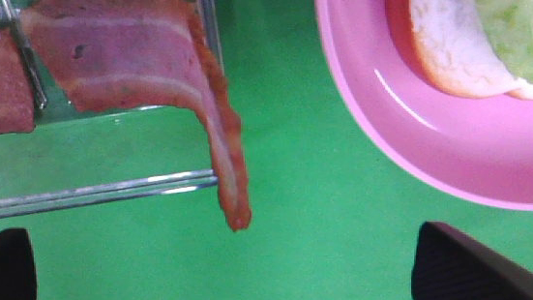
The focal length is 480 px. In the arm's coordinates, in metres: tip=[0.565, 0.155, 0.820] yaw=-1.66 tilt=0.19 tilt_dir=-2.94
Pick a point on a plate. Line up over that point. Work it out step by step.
Plate: pixel (467, 147)
Spot straight below the gripper: (215, 169)
Gap right in the picture ≈ 0.105 m
Gap up in the picture ≈ -0.015 m (as if seen from straight overhead; perspective puts the point's pixel above the landing spot)
Picture right, in the arm's axes = (cos(yaw), sin(yaw)) = (cos(-1.66), sin(-1.66)) = (-0.089, -0.996)
Picture up, in the arm's axes = (-sin(yaw), cos(yaw)) = (0.996, -0.089)
Move = gap right × picture right + gap up × picture up = 0.105 × (-0.089, -0.996) + (-0.015) × (0.996, -0.089) = (-0.024, -0.103) m
Target = tip + move = (0.565, 0.155) + (-0.024, -0.103) = (0.541, 0.052) m
Length of the move = √((-0.024)² + (-0.103)²) = 0.106 m
Lined up already (within 0.02 m)? 0.106 ≥ 0.02, so no
